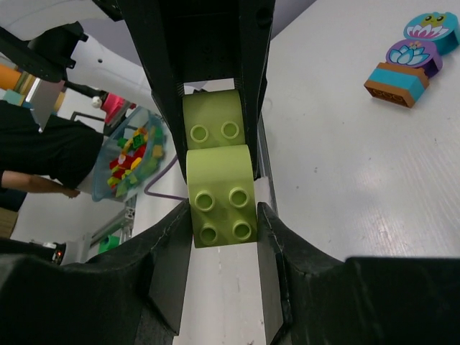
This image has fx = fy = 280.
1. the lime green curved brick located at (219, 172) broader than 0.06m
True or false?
False
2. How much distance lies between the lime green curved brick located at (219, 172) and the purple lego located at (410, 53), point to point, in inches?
14in
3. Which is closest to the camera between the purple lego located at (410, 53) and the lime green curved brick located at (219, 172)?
The lime green curved brick
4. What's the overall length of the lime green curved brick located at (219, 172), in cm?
5cm
